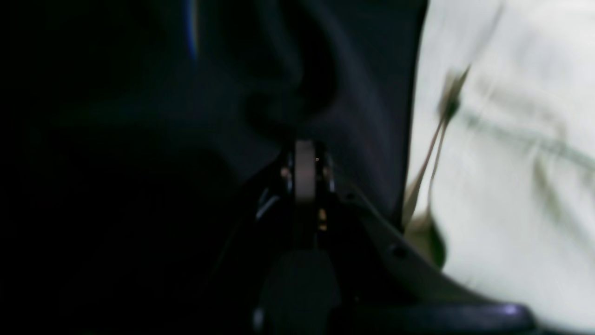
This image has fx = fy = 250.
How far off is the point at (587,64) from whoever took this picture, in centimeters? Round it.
20 cm

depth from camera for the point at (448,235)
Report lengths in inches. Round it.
6 in

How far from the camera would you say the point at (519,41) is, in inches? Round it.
8 in

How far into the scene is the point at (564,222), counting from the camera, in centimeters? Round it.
16 cm

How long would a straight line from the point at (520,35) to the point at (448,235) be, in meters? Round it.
0.19 m

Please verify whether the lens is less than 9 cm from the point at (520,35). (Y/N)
N

